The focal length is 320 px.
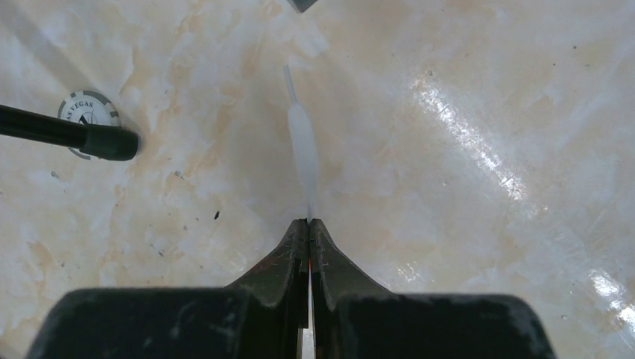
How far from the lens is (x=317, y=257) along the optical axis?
0.097 meters

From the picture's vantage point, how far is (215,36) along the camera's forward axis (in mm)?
170

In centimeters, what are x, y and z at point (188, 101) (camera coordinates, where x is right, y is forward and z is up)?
(-7.1, 17.8, 4.4)

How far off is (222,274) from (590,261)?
7.79 inches

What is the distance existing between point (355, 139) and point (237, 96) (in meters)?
0.068

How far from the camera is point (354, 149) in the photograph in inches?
6.66

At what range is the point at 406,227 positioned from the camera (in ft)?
0.566

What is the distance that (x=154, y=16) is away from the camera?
17.3cm

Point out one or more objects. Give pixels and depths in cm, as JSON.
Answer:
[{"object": "poker chip", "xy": [89, 112], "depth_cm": 18.5}]

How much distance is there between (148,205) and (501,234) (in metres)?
0.199

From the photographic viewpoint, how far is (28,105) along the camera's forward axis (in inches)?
7.63

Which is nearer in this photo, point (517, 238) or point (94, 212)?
point (517, 238)

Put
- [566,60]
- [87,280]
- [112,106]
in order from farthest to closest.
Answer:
[87,280]
[112,106]
[566,60]

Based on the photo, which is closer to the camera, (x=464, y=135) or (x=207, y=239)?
(x=464, y=135)

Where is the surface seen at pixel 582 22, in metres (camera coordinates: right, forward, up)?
(0.119, 0.144, 0.072)

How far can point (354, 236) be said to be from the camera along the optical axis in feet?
0.582

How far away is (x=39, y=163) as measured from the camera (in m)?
0.200
